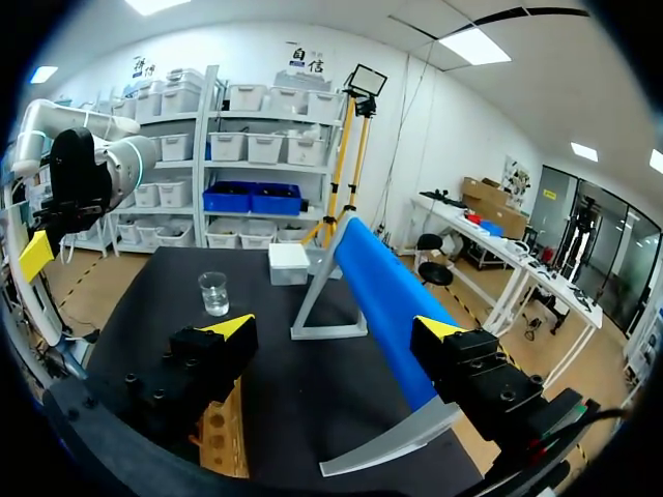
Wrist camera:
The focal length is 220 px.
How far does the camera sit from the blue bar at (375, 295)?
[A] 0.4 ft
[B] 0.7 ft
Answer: [B]
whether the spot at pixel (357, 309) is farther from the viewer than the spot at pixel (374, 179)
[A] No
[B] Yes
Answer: [A]
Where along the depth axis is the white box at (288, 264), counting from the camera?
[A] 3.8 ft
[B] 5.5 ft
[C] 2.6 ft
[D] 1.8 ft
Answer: [D]
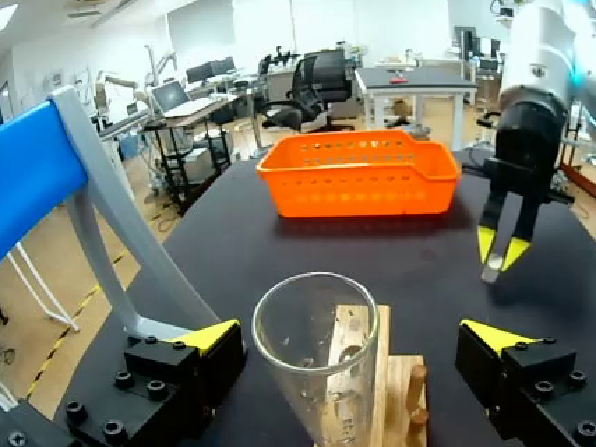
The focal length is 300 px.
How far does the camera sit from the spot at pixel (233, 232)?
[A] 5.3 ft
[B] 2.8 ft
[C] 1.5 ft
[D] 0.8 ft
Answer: [C]
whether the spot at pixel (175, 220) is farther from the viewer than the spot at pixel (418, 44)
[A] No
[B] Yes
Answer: [A]
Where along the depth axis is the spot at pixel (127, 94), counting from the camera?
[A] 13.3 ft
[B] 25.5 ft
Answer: [A]
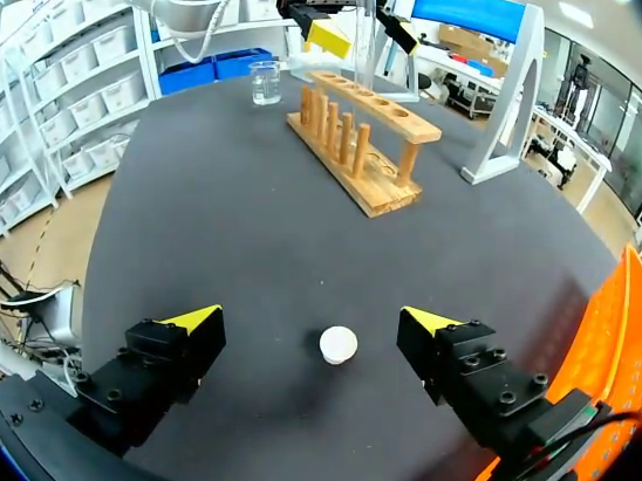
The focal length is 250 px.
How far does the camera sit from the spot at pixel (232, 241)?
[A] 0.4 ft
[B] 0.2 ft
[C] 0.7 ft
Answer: [C]
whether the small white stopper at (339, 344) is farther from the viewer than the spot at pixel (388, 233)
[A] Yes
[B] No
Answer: [B]
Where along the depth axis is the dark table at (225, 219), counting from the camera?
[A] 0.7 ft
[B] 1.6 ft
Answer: [A]
